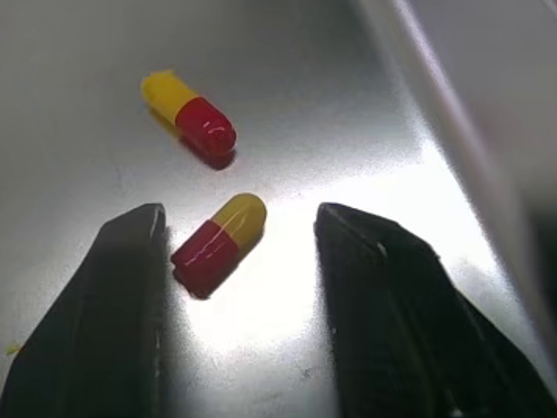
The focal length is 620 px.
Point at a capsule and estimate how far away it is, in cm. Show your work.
Pixel: (210, 254)
Edge pixels: (181, 283), (262, 202)
Size in pixels = sqrt((262 - 181)**2 + (283 - 202)**2) = 115 px
True size ~ 1.8 cm
Depth = focal length * true size / size in pixels = 620 * 1.8 / 115 = 9.7 cm
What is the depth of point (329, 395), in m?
0.089
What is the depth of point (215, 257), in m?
0.095
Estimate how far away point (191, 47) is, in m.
0.122
